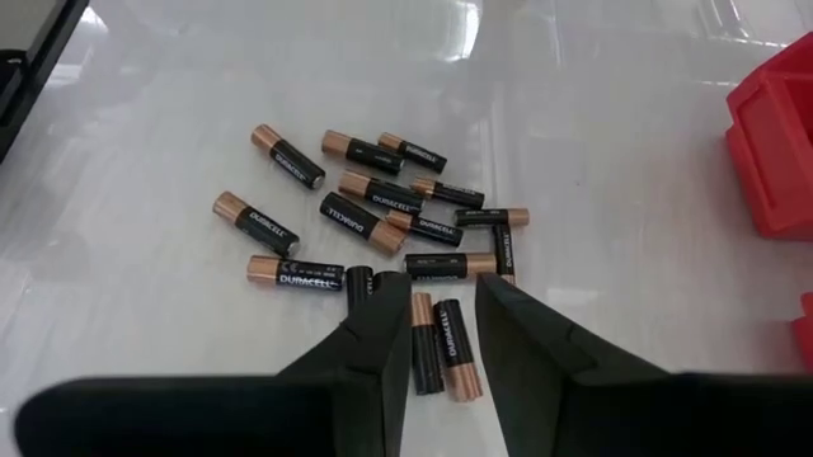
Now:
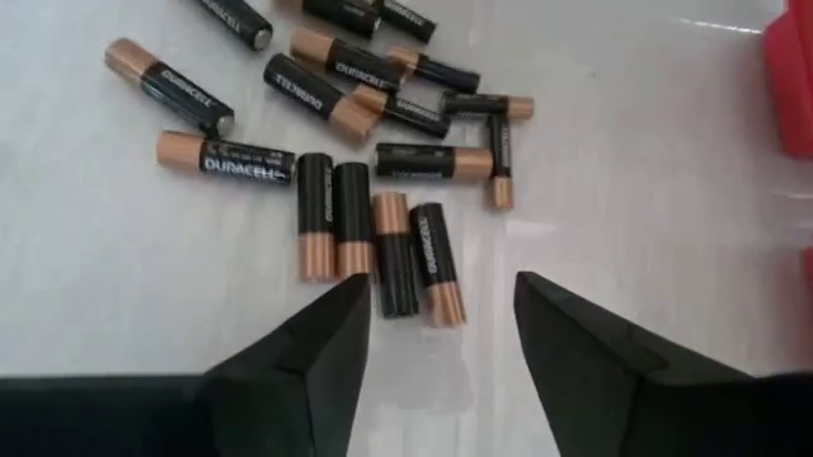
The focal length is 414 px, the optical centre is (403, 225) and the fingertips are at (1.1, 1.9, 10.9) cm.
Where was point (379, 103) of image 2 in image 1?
[405, 223]
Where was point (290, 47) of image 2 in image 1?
[338, 186]
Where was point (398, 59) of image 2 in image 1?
[419, 187]
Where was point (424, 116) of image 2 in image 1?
[441, 230]
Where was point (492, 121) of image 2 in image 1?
[495, 230]
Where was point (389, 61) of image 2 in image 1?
[412, 191]
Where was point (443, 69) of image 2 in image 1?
[455, 192]
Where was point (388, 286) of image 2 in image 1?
[418, 369]
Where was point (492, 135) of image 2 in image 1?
[496, 241]
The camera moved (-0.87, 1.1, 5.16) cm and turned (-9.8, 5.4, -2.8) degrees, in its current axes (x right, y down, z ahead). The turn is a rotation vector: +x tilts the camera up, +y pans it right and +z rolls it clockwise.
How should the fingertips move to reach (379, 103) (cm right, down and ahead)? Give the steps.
Same point in image 1: (405, 223)
Lens distortion: small
With the camera's turn undone = (405, 223) rotated by (9.8, -5.4, 2.8) degrees = (367, 150)
Parallax in y = 150 - 103 = 47 px
Pixels from centre = 150 - 225 = -75 px
Depth = (focal length * move down - pixels from centre * move ahead) / parallax = (414 * 1.1 - (-75) * 5.16) / 47 = (455.4 - (-387)) / 47 = 842.4 / 47 = 17.9 cm
Right of the camera = (x - centre x) * depth / focal length = (379 - 403) * 17.9 / 414 = -1.0 cm
Down from the camera = (y - centre y) * depth / focal length = (103 - 225) * 17.9 / 414 = -5.3 cm
From the fingertips = (right, down, depth) - fingertips = (-1.0, -5.3, 17.9) - (1.1, 1.9, 10.9) = (-2.1, -7.2, 7.0) cm
Would the fingertips close on that exact spot? no
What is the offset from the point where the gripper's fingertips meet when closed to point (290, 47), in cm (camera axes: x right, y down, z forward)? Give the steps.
Same point in image 1: (338, 186)
Lens distortion: small
With the camera's turn undone = (338, 186) rotated by (9.8, -5.4, 2.8) degrees = (298, 107)
Parallax in y = 107 - 47 = 60 px
Pixels from centre = 107 - 225 = -118 px
Depth = (focal length * move down - pixels from centre * move ahead) / parallax = (414 * 1.1 - (-118) * 5.16) / 60 = (455.4 - (-608.88)) / 60 = 1064.28 / 60 = 17.7 cm
Right of the camera = (x - centre x) * depth / focal length = (290 - 403) * 17.7 / 414 = -4.8 cm
Down from the camera = (y - centre y) * depth / focal length = (47 - 225) * 17.7 / 414 = -7.6 cm
From the fingertips = (right, down, depth) - fingertips = (-4.8, -7.6, 17.7) - (1.1, 1.9, 10.9) = (-5.9, -9.5, 6.8) cm
Would the fingertips close on that exact spot? no
